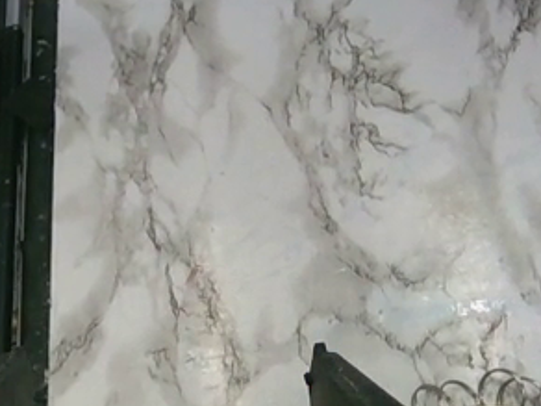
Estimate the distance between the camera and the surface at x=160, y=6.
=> Roughly 50.8 centimeters from the viewpoint.
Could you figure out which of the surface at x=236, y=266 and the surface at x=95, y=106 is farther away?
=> The surface at x=95, y=106 is the farther one.
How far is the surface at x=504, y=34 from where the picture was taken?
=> 43.1 centimeters from the camera.
